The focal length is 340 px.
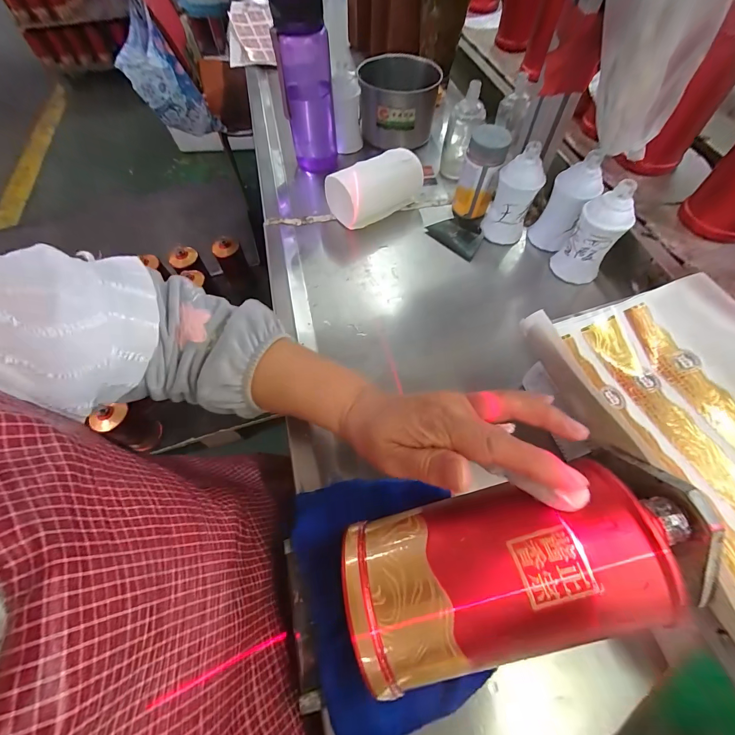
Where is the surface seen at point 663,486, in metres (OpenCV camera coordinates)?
(0.178, 0.072, 0.204)

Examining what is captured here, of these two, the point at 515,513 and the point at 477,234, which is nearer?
the point at 515,513

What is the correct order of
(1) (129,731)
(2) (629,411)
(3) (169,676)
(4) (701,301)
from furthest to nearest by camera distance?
(4) (701,301) → (2) (629,411) → (3) (169,676) → (1) (129,731)

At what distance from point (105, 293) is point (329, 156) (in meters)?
0.489

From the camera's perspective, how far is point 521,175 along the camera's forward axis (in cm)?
42.5

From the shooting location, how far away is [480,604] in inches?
6.74

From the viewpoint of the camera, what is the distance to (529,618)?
17.6 cm

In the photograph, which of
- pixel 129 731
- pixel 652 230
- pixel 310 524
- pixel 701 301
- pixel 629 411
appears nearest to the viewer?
pixel 129 731

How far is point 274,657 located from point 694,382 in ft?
1.418

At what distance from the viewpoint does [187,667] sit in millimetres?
177

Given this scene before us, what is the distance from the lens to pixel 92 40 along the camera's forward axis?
178.7cm

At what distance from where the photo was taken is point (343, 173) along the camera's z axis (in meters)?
0.480

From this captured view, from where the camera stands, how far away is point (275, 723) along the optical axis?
0.737 feet

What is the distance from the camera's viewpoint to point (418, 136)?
23.25 inches

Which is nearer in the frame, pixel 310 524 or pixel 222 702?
pixel 222 702

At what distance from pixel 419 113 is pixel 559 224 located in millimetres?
306

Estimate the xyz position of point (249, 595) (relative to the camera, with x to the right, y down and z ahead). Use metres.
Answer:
(-0.086, 0.166, 0.247)

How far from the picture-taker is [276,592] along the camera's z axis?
28.6 centimetres

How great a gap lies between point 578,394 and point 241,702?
1.023 ft

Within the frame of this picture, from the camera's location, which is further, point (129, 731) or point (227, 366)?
point (227, 366)

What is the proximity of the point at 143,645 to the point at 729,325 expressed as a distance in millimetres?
537

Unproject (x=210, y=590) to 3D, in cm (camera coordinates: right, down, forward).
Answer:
(-9.4, 13.4, 20.4)

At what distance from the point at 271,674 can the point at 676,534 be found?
0.280 m
